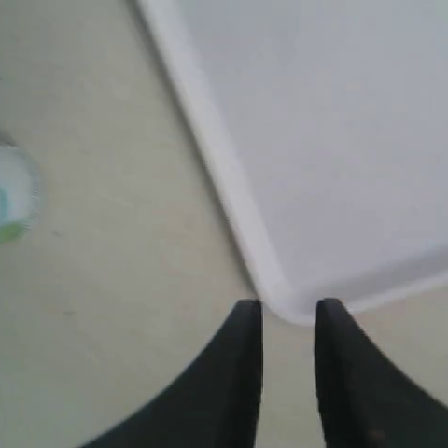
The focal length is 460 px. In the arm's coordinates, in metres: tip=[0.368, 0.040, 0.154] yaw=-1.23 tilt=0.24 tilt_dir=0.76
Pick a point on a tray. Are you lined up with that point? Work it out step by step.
Tray: at (376, 135)
Spot straight below the gripper: (310, 223)
Offset right in the image ≈ 0.039 m
Offset up in the image ≈ 0.056 m
Image right, in the arm's axes = (cos(yaw), sin(yaw)) = (cos(-1.23), sin(-1.23)) = (0.334, -0.942)
Image up, in the arm's axes = (-sin(yaw), cos(yaw)) = (0.942, 0.334)
Move = offset right * image right + offset up * image up = 0.039 * (0.334, -0.942) + 0.056 * (0.942, 0.334) = (0.066, -0.018) m
Goal = tip + move = (0.368, 0.040) + (0.066, -0.018) = (0.434, 0.022) m
Length of the move = sqrt(0.066^2 + (-0.018)^2) = 0.068 m
Lined up (within 0.02 m)? 0.068 >= 0.02, so no
